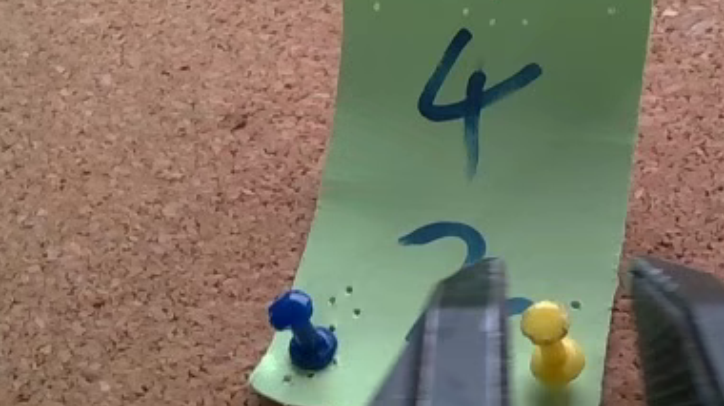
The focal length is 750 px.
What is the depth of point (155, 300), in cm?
12.5
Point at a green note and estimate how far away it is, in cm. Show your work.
Location: (471, 203)
Edge pixels: (320, 175), (625, 219)
Size in the image = √((625 − 320)² + (219 − 175)²) = 308 px
Real size ≈ 5.3 cm
Distance from the camera = focal length × real size / size in the image = 750 × 5.3 / 308 = 12.9 cm
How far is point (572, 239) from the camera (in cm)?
12.0
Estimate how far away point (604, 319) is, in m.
0.112
